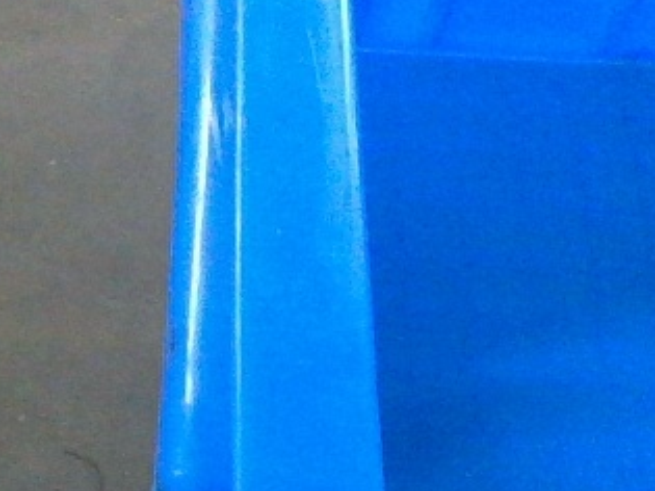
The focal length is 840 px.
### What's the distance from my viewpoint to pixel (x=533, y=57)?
about 32.1 centimeters

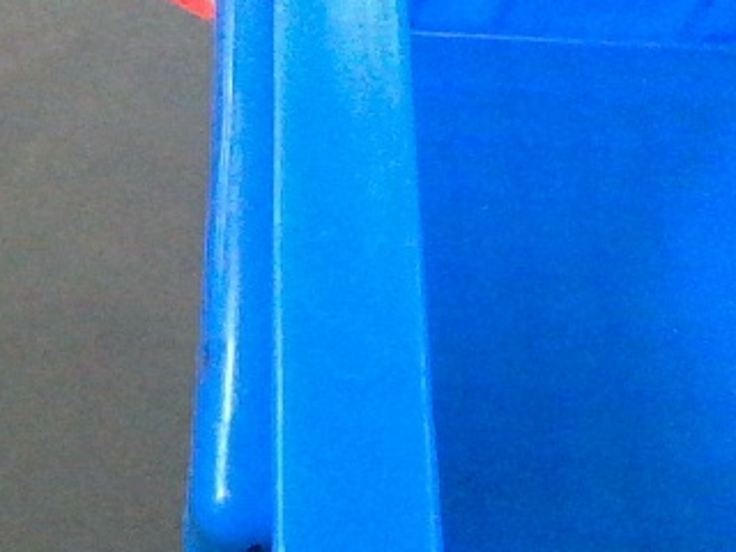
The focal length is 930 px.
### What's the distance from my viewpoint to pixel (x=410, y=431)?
about 8.3 centimeters

